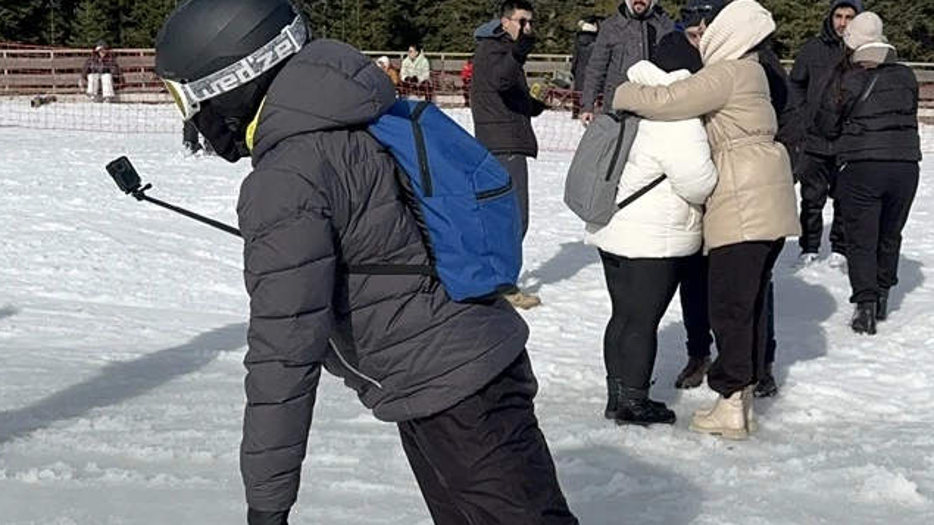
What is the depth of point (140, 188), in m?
3.598
